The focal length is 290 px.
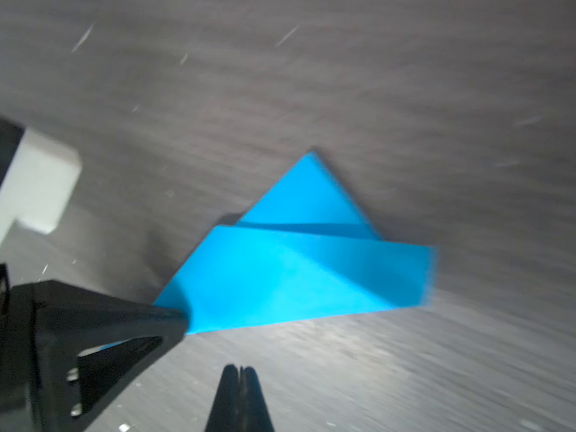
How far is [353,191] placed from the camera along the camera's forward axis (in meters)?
0.14

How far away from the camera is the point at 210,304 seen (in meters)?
0.16

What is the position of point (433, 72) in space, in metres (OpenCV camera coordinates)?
(0.055, -0.052, 0.121)

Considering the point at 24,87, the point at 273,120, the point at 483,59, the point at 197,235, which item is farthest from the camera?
the point at 24,87

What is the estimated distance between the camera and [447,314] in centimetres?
13.3

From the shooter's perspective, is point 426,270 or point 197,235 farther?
point 197,235

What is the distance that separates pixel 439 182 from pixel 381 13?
0.222ft

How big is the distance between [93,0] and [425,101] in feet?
0.64

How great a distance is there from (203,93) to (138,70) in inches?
1.90

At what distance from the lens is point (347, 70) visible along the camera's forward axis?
0.13 meters

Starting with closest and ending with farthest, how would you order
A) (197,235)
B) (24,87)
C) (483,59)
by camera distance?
(483,59) → (197,235) → (24,87)

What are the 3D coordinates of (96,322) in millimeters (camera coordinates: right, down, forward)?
(-93, 48, 127)

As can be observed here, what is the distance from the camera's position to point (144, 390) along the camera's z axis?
0.20m

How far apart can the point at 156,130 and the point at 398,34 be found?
13.0cm

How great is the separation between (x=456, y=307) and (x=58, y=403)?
0.581 feet

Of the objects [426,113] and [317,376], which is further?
[317,376]

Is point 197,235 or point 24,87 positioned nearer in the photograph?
point 197,235

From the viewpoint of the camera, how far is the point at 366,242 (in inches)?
5.22

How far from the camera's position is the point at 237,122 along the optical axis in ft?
0.48

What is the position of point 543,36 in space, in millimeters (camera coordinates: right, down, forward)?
(84, -57, 111)

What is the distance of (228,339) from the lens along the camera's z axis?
169 millimetres

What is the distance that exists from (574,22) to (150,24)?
18.0 cm

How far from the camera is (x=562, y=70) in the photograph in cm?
11.1
